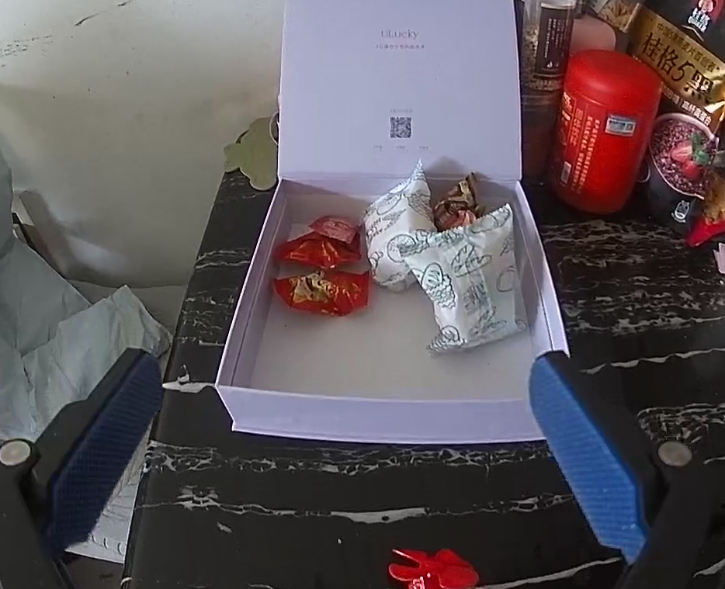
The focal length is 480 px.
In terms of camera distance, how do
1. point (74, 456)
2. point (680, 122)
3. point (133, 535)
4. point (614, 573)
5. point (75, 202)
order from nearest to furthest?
1. point (74, 456)
2. point (614, 573)
3. point (133, 535)
4. point (680, 122)
5. point (75, 202)

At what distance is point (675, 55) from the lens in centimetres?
37.4

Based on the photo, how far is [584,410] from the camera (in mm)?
89

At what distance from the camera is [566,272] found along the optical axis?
41.4 centimetres

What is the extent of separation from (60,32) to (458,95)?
0.550m

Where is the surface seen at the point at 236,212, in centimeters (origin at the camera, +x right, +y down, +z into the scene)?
(-13.4, -8.5, 48.8)

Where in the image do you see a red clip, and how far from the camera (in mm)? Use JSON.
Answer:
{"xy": [433, 571], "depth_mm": 235}

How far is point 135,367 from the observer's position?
0.100m

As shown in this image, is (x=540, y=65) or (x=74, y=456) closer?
(x=74, y=456)

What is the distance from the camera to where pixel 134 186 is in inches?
27.38

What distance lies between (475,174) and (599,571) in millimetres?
341

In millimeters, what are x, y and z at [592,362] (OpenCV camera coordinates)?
(183, 60, 349)

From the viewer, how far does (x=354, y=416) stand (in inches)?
11.49

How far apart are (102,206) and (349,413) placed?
2.152 feet

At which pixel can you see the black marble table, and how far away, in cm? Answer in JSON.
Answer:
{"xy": [330, 493], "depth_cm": 29.5}

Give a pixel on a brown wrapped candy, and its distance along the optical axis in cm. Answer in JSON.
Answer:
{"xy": [458, 200], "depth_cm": 39.6}

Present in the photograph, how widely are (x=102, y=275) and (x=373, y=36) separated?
730mm

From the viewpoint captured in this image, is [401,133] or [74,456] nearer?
[74,456]

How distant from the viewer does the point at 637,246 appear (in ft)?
1.409

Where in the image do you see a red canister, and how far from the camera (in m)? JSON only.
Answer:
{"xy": [601, 129], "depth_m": 0.388}

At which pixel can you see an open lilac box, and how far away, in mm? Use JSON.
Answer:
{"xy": [386, 406], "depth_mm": 279}

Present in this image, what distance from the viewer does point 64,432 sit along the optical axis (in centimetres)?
7.6
